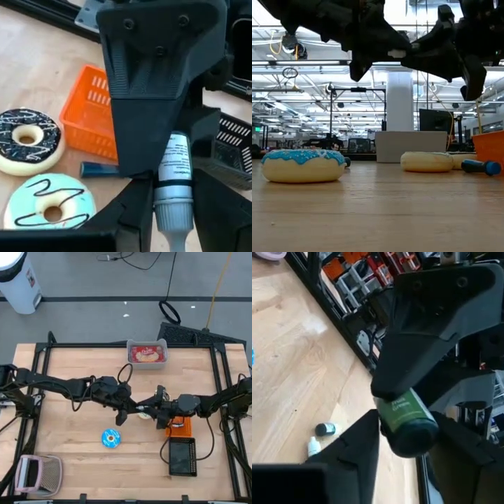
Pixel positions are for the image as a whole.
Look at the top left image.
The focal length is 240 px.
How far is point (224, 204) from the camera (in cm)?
7.2
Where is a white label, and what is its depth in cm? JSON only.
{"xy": [173, 159], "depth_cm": 10.1}
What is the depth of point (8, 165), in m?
0.240
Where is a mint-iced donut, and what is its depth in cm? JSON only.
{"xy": [50, 201], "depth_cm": 23.2}
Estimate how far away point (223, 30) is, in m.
0.102
